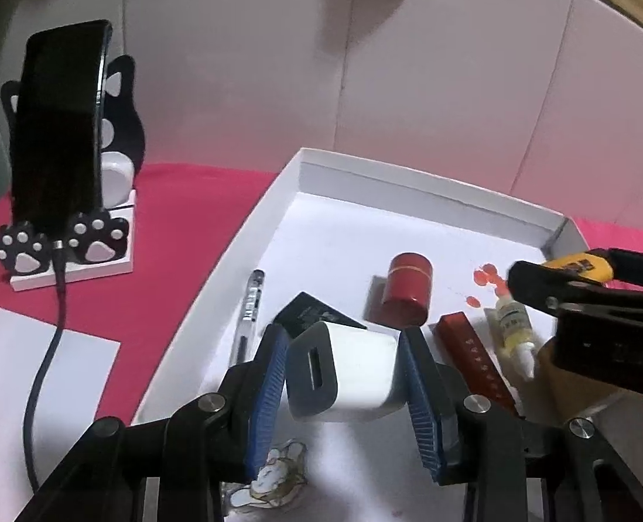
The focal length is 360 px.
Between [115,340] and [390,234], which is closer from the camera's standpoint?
[115,340]

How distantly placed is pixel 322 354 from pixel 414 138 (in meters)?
0.264

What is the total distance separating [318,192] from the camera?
1.005 ft

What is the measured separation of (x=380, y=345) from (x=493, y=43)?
0.282 meters

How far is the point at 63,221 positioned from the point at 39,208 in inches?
0.90

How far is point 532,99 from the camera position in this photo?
0.272 m

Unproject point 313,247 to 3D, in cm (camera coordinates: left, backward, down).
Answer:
(0.6, -25.9, -1.0)

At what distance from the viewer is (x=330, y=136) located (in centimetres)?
30.7

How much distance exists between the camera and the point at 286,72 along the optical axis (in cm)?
26.7

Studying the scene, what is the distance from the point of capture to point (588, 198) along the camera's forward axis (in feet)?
1.119

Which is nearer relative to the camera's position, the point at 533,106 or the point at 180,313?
the point at 180,313

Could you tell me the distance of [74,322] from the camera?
18.5cm

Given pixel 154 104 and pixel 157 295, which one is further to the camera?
pixel 154 104

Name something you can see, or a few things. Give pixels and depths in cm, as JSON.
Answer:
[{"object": "pen", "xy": [249, 312], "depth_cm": 20.6}, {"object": "phone", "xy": [58, 131], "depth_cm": 18.6}, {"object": "red bar", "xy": [474, 356], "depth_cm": 18.5}, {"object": "small dropper bottle", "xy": [512, 329], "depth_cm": 19.5}, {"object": "white charger cube", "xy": [342, 374], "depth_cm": 9.2}, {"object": "cat-shaped stand", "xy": [71, 249], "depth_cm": 19.3}]

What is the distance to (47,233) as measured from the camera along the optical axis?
184mm

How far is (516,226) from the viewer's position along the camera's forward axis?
0.285m

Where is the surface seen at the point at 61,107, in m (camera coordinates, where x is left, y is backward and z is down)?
(0.180, -0.184, -0.103)
